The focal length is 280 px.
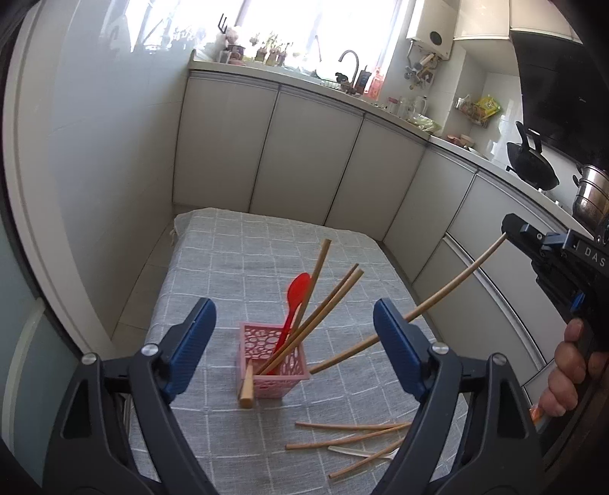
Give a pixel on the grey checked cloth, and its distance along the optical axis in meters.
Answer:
(244, 267), 0.479 meters

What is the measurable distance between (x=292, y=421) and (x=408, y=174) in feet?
3.761

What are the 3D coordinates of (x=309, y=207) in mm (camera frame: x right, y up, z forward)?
(75, 154, 1099)

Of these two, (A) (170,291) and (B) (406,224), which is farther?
(B) (406,224)

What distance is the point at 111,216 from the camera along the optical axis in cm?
44.1

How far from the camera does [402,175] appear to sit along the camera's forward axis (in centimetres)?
106.0

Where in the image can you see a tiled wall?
(95, 152)

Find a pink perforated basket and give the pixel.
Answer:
(272, 364)

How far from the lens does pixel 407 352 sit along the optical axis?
68 millimetres

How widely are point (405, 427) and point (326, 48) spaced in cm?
158.2

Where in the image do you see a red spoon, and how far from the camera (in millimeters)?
(295,295), 260 millimeters

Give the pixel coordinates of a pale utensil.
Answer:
(358, 452)

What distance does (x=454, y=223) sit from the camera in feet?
2.607

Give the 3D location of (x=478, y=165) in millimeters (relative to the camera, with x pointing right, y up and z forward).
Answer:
(694, 284, 653)

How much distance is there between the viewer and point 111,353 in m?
0.281

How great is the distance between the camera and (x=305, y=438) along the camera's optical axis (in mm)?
228

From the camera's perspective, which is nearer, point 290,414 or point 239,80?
point 290,414

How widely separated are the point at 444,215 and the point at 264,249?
2.568 feet

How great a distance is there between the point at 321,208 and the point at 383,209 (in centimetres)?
34.2

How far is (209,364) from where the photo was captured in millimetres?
284

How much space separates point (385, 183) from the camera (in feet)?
3.538

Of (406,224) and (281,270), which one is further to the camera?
(406,224)
